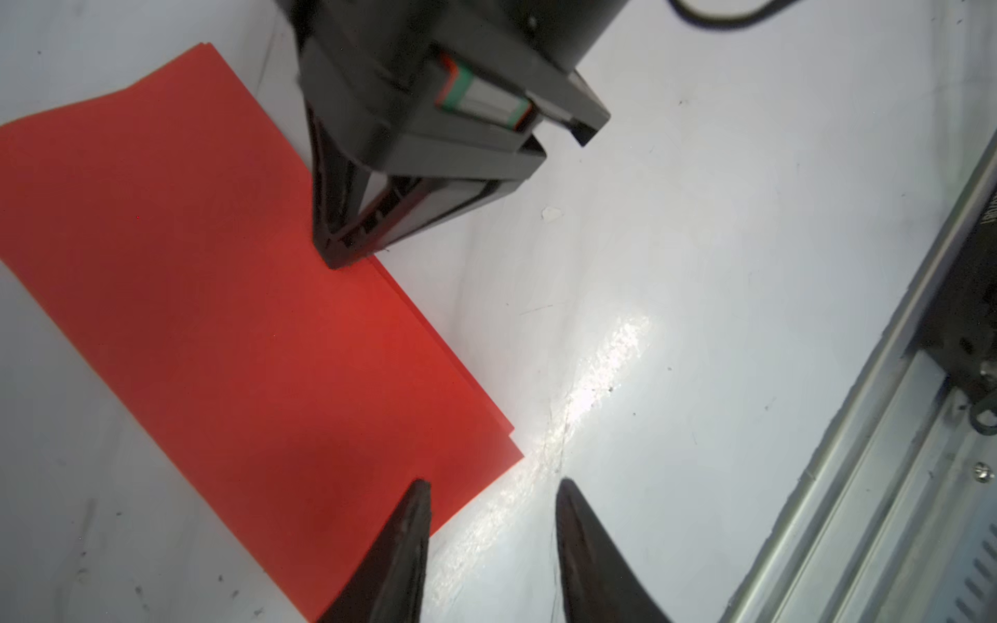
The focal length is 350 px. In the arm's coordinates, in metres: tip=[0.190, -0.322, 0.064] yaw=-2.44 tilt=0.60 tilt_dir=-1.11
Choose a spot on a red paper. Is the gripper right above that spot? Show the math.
Red paper: at (243, 323)
Where the gripper would land: (469, 448)
Offset right in the picture ≈ -0.089 m
Offset up in the picture ≈ 0.049 m
Picture right, in the arm's axes = (cos(yaw), sin(yaw)) = (cos(-2.44), sin(-2.44)) = (-0.764, -0.645)
Picture up, in the arm's axes = (-sin(yaw), cos(yaw)) = (0.645, -0.764)
Move = offset right * picture right + offset up * picture up = -0.089 * (-0.764, -0.645) + 0.049 * (0.645, -0.764) = (0.100, 0.020) m
New position = tip + move = (0.190, -0.322) + (0.100, 0.020) = (0.290, -0.302) m
Distance to move = sqrt(0.100^2 + 0.020^2) = 0.102 m
Lined up (within 0.02 m)? 0.102 >= 0.02, so no
